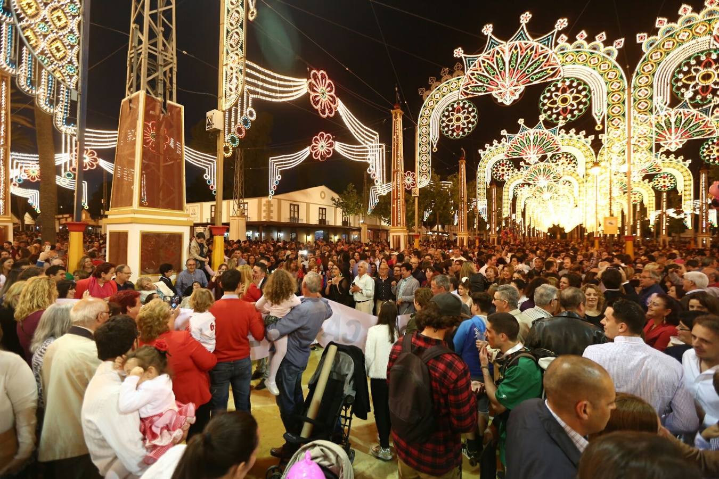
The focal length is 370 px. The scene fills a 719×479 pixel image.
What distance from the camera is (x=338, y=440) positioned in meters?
3.55

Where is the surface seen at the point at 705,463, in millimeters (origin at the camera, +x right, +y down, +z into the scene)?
(1554, 1006, 1668)

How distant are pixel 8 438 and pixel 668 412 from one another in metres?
4.25

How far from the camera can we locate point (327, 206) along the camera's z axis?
46.1m

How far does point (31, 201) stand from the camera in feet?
84.7

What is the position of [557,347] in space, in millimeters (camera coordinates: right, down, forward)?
(1740, 953, 3264)

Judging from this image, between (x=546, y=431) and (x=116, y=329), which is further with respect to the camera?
(x=116, y=329)

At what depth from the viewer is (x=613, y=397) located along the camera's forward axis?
160cm

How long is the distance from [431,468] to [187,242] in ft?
25.4

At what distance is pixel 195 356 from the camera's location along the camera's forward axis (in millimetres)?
2971

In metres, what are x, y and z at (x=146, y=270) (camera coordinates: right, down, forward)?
(-4.44, 0.65, 7.73)

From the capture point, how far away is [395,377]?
2422 millimetres

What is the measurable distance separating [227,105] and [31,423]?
8.48m

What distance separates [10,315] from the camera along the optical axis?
140 inches

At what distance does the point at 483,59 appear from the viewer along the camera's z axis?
16.0 meters

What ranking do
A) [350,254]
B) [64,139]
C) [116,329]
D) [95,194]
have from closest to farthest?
[116,329]
[350,254]
[64,139]
[95,194]

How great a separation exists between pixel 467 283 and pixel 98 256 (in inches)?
385

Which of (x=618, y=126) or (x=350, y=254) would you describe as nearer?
(x=350, y=254)

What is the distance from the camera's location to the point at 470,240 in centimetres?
4034

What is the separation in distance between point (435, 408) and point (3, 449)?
2.70m

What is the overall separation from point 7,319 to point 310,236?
40411mm

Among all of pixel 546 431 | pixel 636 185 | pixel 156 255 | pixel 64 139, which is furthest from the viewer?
pixel 636 185
